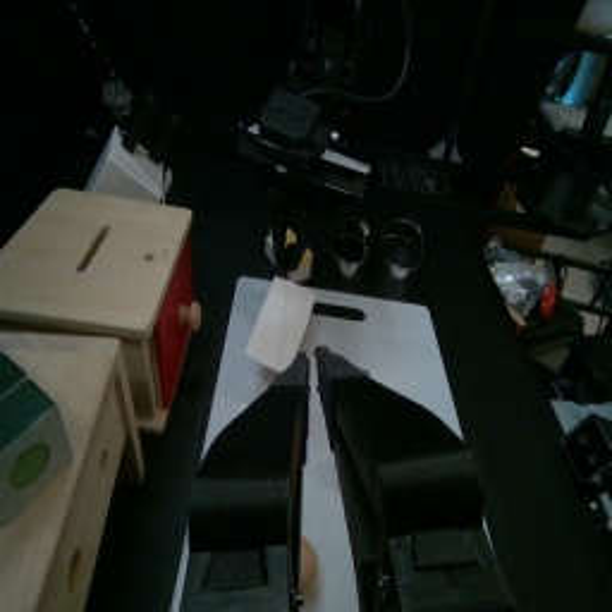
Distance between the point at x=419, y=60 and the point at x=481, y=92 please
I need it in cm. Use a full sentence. The actual distance between the point at x=419, y=60 and the point at x=481, y=92 is close to 13.9 centimetres.
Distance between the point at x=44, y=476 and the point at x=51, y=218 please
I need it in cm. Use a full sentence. The actual distance between the point at x=44, y=476 and the point at x=51, y=218 is close to 23.3 centimetres.
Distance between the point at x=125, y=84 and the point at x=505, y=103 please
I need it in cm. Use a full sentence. The actual distance between the point at x=125, y=84 and the point at x=505, y=103 is close to 77.7 centimetres.
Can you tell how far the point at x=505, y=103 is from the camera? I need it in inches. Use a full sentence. The camera is separated from the point at x=505, y=103 by 30.0 inches.
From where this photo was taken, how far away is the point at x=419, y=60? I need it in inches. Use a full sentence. The point at x=419, y=60 appears at a camera distance of 28.7 inches.
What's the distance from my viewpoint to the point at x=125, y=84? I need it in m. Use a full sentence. The point at x=125, y=84 is at a depth of 0.757 metres.
